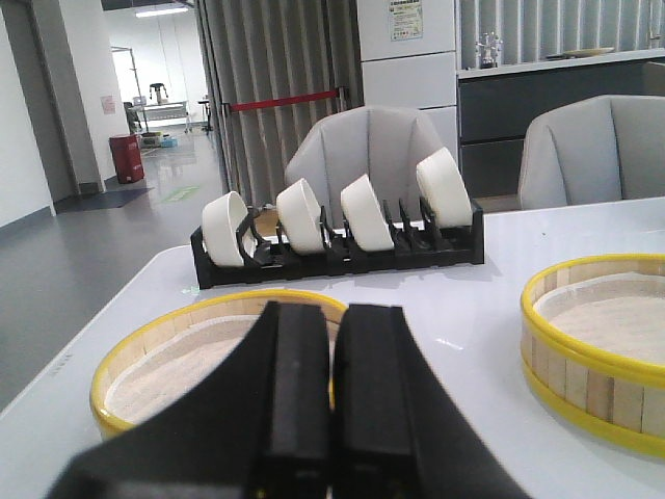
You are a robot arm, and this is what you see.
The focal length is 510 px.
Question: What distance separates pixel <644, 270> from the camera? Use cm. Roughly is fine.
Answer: Looks like 51 cm.

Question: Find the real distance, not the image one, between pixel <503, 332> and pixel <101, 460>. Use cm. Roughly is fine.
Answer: Around 52 cm, point to point.

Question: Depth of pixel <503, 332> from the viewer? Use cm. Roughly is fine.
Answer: I'd estimate 53 cm.

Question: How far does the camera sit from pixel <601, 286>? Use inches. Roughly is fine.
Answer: That's 20 in.

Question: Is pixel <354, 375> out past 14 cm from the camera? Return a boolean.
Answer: false

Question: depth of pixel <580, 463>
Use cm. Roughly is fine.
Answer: That's 35 cm.

